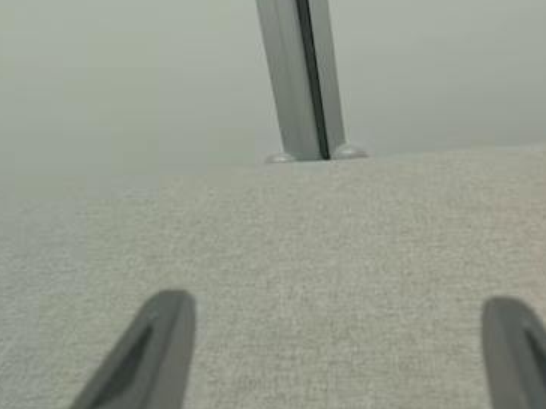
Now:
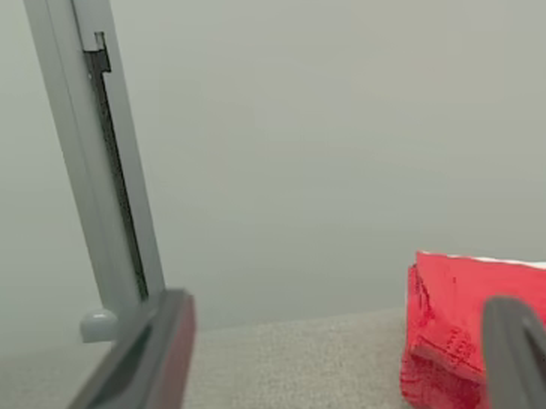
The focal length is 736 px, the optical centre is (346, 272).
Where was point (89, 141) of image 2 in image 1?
out of view
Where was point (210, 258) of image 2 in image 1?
[387, 103]
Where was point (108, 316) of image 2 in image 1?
[286, 158]
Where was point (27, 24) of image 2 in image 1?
out of view
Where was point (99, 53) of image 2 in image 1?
out of view
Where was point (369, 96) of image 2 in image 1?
out of view
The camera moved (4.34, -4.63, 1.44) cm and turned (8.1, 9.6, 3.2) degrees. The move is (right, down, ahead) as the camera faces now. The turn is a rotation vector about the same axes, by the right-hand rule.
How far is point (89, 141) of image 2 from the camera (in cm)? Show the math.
Same point in image 1: out of view, so can't triangulate
Estimated depth ~ 64.7 cm
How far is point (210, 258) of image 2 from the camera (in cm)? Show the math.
Same point in image 1: (387, 103)
Lens distortion: small
Corrected for the turn = (387, 103) rotated by (-8.1, -9.6, -3.2) degrees = (257, 211)
Disparity in x = 257 - 210 = 47 px
Pixels from centre = 257 - 346 = -89 px
Depth = (focal length * move right - pixels from centre * move ahead) / disparity = (736 * 4.34 - (-89) * 1.44) / 47 = (3194.24 - (-128.16)) / 47 = 3322.4 / 47 = 70.7 cm
